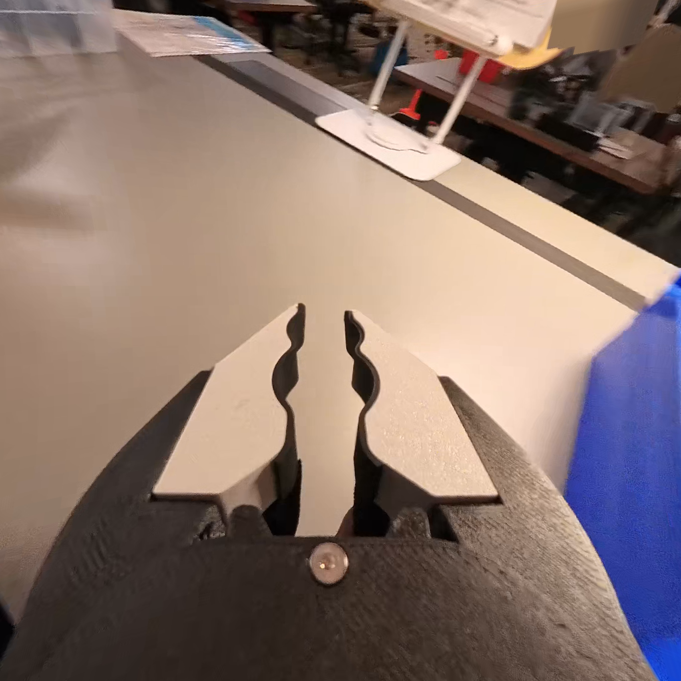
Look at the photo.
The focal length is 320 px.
Find the real distance, not the image one, between point 617,344 and point 12,501.
47.1 cm
In this picture, how far from the camera is point 305,423?
23.5 cm
In this picture, how far from the camera is point 617,344?
31.4 cm
Where along the depth axis is point 10,536, counting from the camera?
16.2 cm
